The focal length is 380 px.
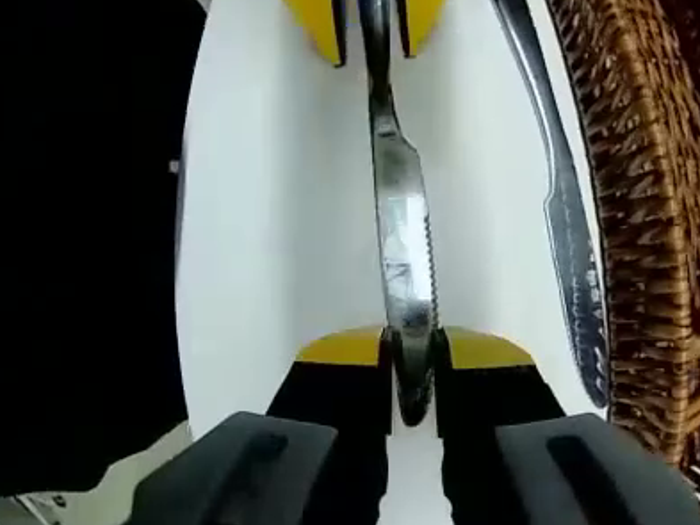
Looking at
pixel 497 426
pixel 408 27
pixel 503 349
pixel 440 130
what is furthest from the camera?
pixel 440 130

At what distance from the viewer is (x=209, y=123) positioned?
0.176 metres

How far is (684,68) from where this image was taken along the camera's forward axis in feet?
0.414

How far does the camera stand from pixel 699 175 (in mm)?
127

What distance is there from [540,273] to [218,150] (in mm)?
161

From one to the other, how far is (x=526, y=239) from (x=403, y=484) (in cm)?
12.8

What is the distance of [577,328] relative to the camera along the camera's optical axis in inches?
5.67

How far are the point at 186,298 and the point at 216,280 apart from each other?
21 mm

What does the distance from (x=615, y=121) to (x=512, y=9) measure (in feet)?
0.288

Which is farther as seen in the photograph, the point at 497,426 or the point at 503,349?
the point at 503,349

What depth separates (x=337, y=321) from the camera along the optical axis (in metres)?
0.162

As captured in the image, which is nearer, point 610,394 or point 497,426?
point 497,426

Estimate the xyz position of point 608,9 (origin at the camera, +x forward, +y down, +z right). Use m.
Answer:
(0.098, -0.096, 0.102)

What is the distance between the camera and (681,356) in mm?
91

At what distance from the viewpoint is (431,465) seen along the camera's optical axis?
0.154 m

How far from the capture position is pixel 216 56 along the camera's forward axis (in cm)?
17.8

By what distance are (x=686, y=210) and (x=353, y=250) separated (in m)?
0.164

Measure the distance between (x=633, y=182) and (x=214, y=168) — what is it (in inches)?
7.34

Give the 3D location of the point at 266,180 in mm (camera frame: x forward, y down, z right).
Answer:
(169, -36, -39)

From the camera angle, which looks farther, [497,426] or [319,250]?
[319,250]

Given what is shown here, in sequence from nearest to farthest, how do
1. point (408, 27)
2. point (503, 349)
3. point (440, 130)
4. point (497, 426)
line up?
point (497, 426) < point (503, 349) < point (408, 27) < point (440, 130)

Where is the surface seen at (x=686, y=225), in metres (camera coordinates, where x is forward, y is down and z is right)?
(0.130, -0.007, 0.161)

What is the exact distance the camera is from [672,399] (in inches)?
3.71
